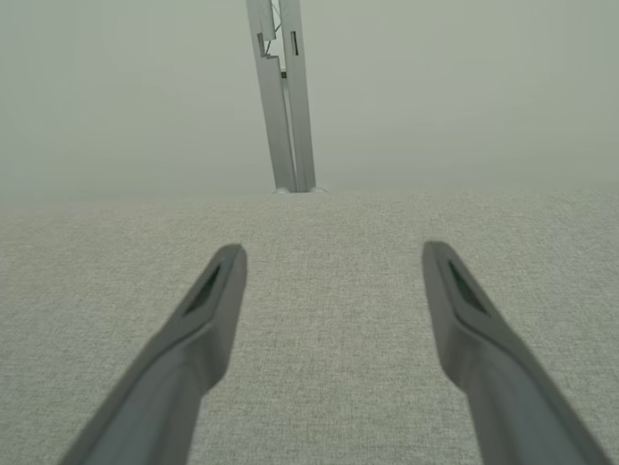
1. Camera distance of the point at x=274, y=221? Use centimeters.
41.3 cm.
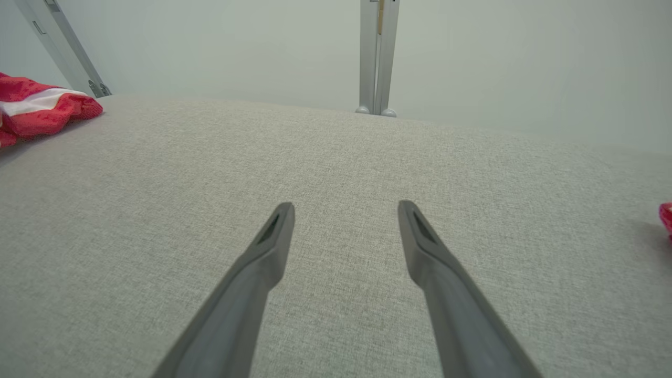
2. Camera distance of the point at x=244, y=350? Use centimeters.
6.2 cm.
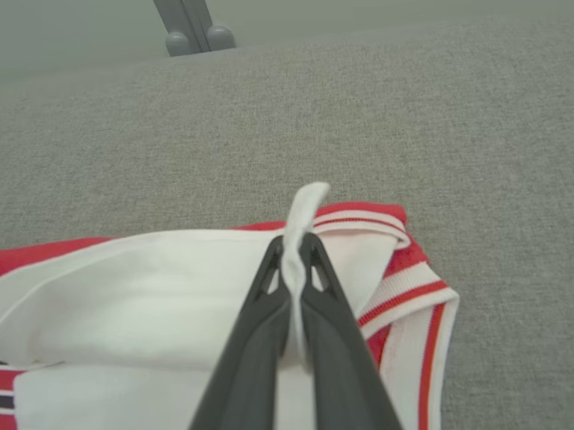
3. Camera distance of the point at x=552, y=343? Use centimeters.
13.7 cm.
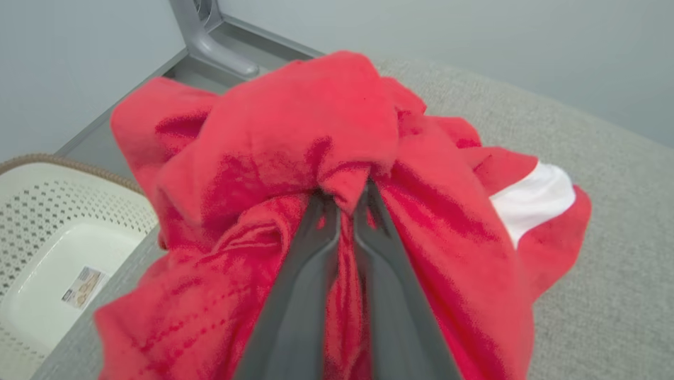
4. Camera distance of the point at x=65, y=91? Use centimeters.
49.6 cm.
